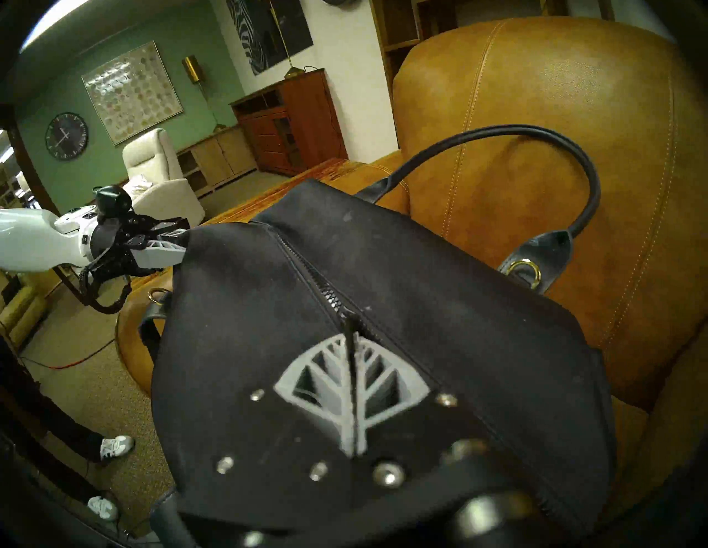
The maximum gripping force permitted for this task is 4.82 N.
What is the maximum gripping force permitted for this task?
4.82 N
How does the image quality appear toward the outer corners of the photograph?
Dark and distorted, as with a wide-angle lens
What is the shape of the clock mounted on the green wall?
Round
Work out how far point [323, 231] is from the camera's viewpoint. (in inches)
7.9 inches
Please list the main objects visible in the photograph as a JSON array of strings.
["black bag", "brown leather chair", "robot arm", "gripper fingers", "wall clock", "framed picture", "cream armchair", "wooden cabinets", "lamp", "person's legs and shoes"]
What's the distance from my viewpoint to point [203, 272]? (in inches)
8.1 inches
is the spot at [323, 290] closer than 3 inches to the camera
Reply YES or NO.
NO
